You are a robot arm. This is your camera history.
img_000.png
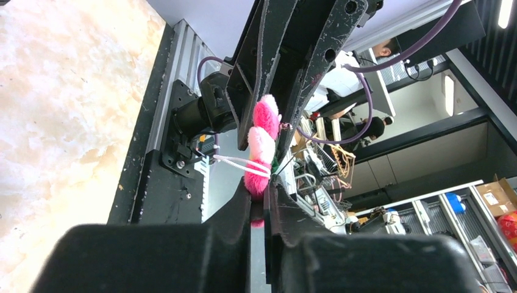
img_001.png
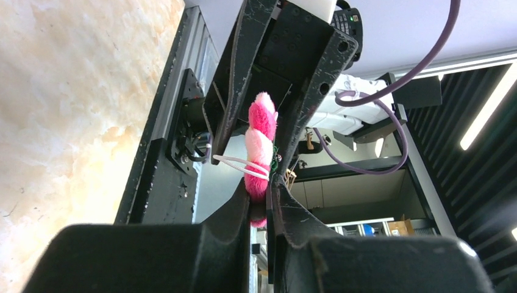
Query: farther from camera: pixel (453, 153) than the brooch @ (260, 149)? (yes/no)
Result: yes
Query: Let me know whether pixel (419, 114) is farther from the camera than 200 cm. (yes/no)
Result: yes
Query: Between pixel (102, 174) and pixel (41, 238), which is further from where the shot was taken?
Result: pixel (102, 174)
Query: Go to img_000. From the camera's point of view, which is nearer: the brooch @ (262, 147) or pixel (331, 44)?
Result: the brooch @ (262, 147)
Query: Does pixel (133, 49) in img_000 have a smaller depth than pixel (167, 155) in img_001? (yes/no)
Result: no
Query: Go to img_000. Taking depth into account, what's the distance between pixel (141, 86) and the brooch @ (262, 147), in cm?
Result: ~38.5 cm
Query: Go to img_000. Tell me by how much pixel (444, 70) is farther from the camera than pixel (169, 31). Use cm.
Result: ~340.4 cm
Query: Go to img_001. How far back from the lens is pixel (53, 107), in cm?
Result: ~21.3 cm
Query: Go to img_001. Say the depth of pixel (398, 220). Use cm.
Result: ~386.8 cm
